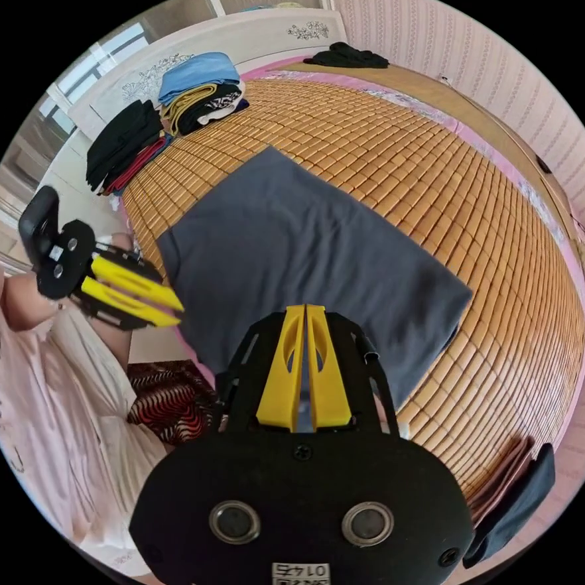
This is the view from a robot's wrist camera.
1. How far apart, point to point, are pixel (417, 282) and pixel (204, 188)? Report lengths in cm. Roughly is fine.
I'd say 37 cm.
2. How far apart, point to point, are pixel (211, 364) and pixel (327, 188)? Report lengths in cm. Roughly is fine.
I'd say 28 cm.
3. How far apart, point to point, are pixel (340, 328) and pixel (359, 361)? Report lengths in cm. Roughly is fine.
I'd say 2 cm.
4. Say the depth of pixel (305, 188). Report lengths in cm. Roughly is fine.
25 cm.
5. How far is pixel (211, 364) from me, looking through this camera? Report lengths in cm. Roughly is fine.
Maybe 21 cm.
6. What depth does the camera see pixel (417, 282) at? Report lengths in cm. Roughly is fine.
It's about 19 cm away.
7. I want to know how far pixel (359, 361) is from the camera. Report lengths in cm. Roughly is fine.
Approximately 7 cm.
